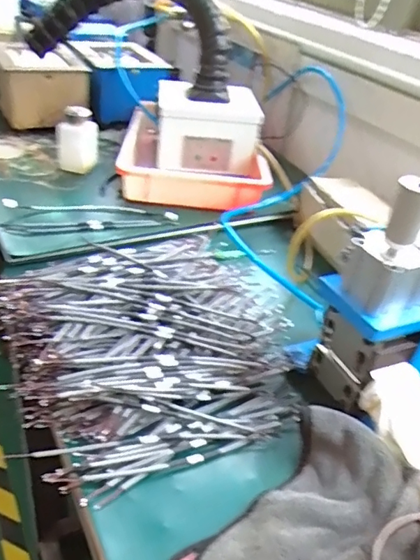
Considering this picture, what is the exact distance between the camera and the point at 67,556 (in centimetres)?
100.5

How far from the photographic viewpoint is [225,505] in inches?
17.59

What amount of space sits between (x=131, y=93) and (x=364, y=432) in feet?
2.78

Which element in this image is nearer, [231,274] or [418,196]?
[418,196]

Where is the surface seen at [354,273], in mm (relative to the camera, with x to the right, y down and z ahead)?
(130, -5, 459)

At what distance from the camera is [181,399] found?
19.64 inches

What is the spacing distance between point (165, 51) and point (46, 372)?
124.8 cm

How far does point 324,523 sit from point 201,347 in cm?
20.5

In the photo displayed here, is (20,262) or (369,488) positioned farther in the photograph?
(20,262)

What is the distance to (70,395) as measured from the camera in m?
0.45

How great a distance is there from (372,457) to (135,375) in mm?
231

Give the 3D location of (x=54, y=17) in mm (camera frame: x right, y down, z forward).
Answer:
(-247, -417, 798)

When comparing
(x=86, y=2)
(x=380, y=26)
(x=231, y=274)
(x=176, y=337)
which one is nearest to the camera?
(x=176, y=337)

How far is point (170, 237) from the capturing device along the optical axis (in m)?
0.76

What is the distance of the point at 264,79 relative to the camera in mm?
1059

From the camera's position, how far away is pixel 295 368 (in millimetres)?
567

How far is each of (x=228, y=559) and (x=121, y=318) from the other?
250 millimetres

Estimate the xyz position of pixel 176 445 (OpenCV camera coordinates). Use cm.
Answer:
(-3.2, 15.7, 46.9)

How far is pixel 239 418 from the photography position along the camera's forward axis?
0.51 metres

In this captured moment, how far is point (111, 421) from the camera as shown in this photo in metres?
0.46

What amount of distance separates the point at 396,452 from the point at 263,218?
0.45 meters

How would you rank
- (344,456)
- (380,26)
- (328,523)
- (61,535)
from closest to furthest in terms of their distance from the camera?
(328,523) → (344,456) → (380,26) → (61,535)

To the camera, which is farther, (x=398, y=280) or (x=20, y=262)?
(x=20, y=262)
